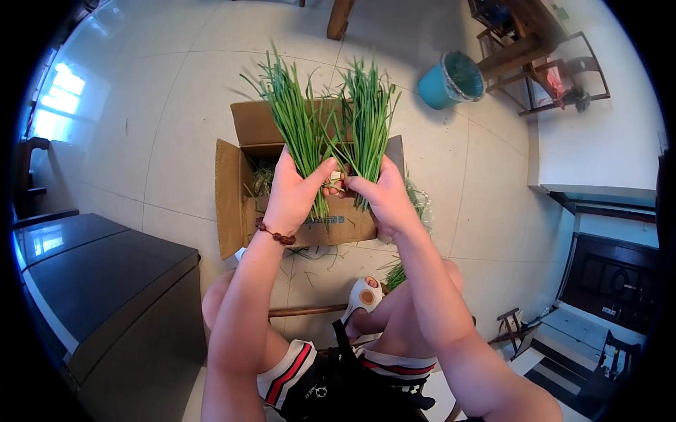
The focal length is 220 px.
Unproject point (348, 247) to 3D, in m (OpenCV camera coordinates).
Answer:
(0.021, 0.178, 0.922)

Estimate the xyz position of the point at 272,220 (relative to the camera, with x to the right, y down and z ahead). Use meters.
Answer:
(-0.091, 0.018, 0.268)

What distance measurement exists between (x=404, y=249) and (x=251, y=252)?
214 millimetres

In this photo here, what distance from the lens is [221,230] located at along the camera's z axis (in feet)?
1.322

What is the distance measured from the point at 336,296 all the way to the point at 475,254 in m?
0.834

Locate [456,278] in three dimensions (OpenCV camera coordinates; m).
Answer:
(0.222, 0.142, 0.365)

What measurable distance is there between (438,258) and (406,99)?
898 mm

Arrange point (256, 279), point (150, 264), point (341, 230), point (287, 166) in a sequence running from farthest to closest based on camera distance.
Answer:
point (150, 264), point (341, 230), point (287, 166), point (256, 279)

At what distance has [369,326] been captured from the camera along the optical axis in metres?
0.566

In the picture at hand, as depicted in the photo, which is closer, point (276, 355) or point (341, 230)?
point (276, 355)

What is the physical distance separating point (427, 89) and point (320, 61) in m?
0.547

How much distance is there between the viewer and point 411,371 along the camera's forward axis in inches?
14.43

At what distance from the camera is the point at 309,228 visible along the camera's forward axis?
571 millimetres

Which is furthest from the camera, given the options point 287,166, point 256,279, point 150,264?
point 150,264

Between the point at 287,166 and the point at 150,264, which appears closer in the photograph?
the point at 287,166

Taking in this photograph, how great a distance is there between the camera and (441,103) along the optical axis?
0.956m

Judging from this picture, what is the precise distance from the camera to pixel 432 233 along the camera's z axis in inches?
39.95

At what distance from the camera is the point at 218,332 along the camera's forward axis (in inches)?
8.84

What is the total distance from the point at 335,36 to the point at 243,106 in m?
0.712

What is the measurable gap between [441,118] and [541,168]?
3.146ft

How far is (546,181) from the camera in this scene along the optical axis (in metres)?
1.042

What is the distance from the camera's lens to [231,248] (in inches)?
17.15

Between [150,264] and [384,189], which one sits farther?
[150,264]
